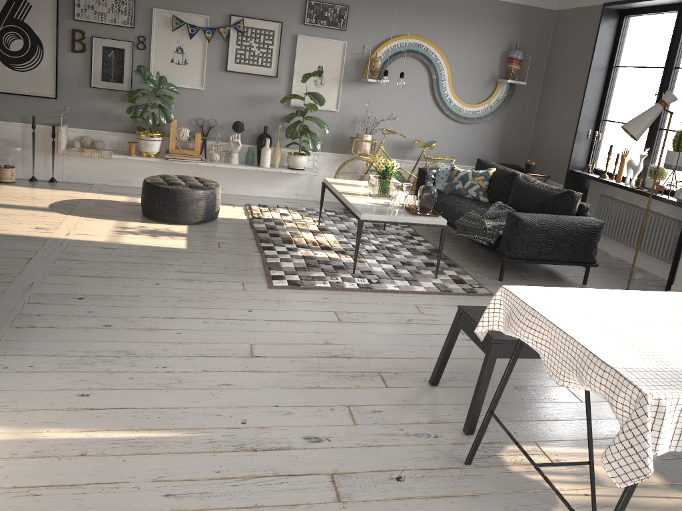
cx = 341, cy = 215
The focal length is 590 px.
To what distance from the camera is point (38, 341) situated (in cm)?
301

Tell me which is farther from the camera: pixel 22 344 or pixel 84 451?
pixel 22 344

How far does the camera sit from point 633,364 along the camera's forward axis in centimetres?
175

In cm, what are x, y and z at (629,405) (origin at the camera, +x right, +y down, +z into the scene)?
(80, 53, 164)

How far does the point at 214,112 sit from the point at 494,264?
3.50m

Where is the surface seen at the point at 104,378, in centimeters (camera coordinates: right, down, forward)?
(-110, 76, 274)

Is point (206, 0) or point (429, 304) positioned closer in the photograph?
point (429, 304)

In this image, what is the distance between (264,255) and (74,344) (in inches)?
76.8

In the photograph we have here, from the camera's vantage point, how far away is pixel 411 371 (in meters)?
3.20

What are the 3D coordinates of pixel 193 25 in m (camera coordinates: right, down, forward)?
(-1.59, -2.04, 6.34)

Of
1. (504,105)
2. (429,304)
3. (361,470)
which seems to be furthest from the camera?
(504,105)

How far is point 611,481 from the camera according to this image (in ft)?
8.12

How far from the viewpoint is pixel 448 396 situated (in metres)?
2.99

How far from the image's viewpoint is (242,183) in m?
6.95

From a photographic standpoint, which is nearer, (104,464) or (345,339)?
(104,464)

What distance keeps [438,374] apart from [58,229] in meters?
3.40

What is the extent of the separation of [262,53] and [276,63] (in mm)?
189

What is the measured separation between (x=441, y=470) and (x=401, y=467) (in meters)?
0.16

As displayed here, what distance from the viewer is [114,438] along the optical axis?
2.33 meters

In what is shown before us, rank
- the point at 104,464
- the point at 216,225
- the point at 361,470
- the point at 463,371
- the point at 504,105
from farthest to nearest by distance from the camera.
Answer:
the point at 504,105 → the point at 216,225 → the point at 463,371 → the point at 361,470 → the point at 104,464

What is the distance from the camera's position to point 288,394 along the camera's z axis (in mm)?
2817

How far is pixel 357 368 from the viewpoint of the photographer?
3.15 metres

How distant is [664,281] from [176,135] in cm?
514
